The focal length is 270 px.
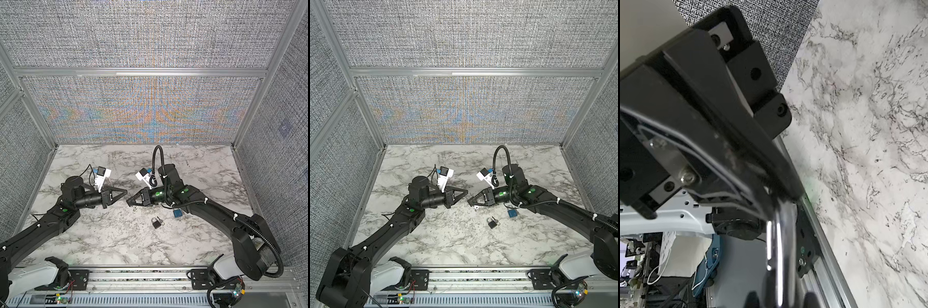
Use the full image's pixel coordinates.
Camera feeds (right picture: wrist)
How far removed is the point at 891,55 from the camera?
34.6 cm

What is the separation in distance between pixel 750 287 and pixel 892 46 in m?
0.522

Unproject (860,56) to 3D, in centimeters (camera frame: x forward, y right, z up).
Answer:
(39.9, 13.0, 13.6)

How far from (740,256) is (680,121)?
641mm

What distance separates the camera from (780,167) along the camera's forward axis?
7.9cm

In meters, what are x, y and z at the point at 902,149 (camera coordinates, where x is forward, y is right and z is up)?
(0.307, 0.150, 0.005)

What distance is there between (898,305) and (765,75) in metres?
0.266

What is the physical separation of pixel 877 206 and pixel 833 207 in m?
0.083

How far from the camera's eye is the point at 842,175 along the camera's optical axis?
392mm

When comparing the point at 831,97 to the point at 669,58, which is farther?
the point at 831,97

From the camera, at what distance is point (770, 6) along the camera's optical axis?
595 millimetres

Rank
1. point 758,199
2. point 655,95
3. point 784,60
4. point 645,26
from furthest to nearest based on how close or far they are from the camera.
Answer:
point 784,60 → point 645,26 → point 655,95 → point 758,199

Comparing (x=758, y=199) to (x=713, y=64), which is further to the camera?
(x=713, y=64)

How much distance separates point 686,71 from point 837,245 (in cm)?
33.4

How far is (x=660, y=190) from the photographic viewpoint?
5.90 inches

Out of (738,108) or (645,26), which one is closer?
(738,108)

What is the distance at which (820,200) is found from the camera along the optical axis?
429 millimetres

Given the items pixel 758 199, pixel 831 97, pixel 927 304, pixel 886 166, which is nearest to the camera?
pixel 758 199

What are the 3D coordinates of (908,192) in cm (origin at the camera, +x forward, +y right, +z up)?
(29.1, 14.8, -4.0)

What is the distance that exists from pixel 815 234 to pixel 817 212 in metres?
0.032

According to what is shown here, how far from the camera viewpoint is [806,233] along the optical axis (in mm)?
435

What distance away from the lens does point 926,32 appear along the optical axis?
0.996ft

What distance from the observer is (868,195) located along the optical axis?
340 mm
